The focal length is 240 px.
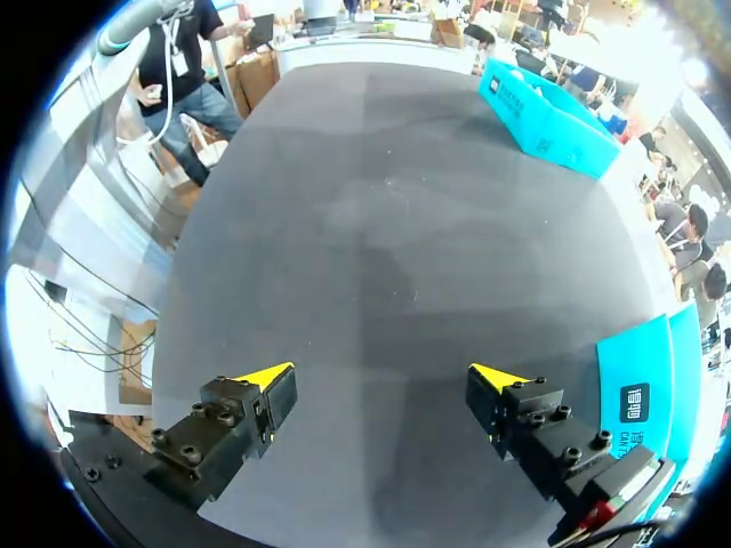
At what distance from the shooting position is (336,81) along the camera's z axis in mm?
513

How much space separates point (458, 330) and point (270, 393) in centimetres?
21.8

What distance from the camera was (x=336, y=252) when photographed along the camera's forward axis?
283 mm

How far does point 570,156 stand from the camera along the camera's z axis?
0.382 meters

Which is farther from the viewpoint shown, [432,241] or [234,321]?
[432,241]

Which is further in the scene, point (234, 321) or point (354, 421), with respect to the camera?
point (234, 321)

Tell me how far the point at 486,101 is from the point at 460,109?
0.522ft

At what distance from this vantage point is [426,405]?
0.722ft

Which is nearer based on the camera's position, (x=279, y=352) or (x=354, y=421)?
(x=354, y=421)

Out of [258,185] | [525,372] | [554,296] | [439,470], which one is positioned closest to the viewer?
[439,470]

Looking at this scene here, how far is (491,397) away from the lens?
77 millimetres

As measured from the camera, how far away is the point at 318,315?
9.93 inches

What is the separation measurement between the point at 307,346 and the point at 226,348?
103 mm

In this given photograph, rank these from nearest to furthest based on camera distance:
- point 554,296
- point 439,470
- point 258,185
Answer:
point 439,470 < point 554,296 < point 258,185

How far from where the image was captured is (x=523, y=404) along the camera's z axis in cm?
5.9

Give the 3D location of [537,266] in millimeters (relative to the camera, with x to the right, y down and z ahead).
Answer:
(224, -21, 294)

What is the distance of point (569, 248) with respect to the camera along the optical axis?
0.314 meters

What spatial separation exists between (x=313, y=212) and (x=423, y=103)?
1.385 ft

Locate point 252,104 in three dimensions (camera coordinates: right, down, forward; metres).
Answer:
(-1.068, -1.463, 1.370)

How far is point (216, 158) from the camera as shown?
128.4 cm

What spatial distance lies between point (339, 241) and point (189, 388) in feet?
0.901

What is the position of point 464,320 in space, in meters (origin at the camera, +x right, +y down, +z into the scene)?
(0.093, 0.045, 0.259)

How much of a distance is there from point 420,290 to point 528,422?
219mm
